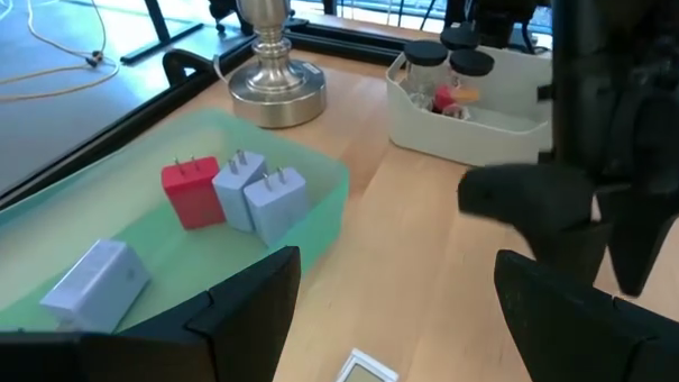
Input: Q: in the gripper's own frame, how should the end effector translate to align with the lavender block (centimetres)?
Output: 19.1 cm left and 7.7 cm down
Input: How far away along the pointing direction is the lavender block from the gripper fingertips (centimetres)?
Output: Around 11.3 cm
